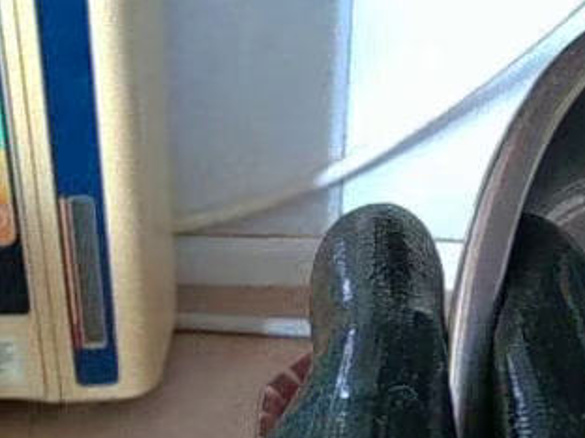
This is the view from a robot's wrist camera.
how far away is the point at (x=383, y=274) from the point at (x=104, y=251)
(Unit: centimeters) A rough figure will do. Reply in plain English. The estimated distance from the point at (x=383, y=274) to the point at (x=104, y=251) is 25 centimeters.
what is distance of the point at (x=104, y=251) to the camera
(Unit: centimeters) A rough figure will do. Reply in plain English. In this image, the depth of the point at (x=104, y=251) is roughly 32 centimeters.
From the camera, how far is the point at (x=278, y=382)? (Unit: centimeters) A rough figure will do. Reply in plain English. The camera's distance to the point at (x=278, y=382) comes out to 40 centimeters.
How much farther away does the point at (x=248, y=369) sit than the point at (x=555, y=259)? (Unit: centimeters) A rough figure will do. Reply in plain English. From the viewpoint, the point at (x=248, y=369) is farther than the point at (x=555, y=259) by approximately 33 centimeters.
How far is the point at (x=278, y=382) to the point at (x=555, y=259)? (Unit: centimeters) A rough figure will do. Reply in plain English. The point at (x=278, y=382) and the point at (x=555, y=259) are 33 centimeters apart.
Could you check if the point at (x=383, y=407) is closer to the camera than 3 centimeters? no
